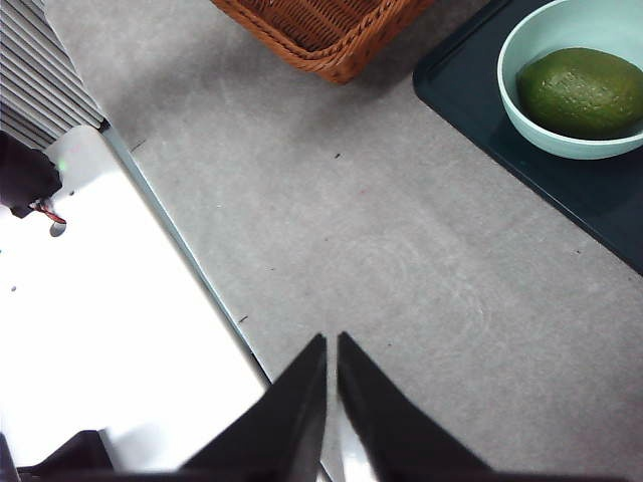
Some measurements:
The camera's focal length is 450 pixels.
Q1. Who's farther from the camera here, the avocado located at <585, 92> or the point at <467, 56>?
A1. point at <467, 56>

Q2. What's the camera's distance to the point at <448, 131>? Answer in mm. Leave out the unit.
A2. 366

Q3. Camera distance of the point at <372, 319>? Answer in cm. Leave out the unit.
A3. 33.1

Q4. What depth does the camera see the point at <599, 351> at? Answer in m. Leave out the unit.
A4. 0.285

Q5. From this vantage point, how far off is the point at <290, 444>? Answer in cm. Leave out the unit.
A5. 7.3

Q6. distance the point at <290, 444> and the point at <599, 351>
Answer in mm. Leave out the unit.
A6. 277

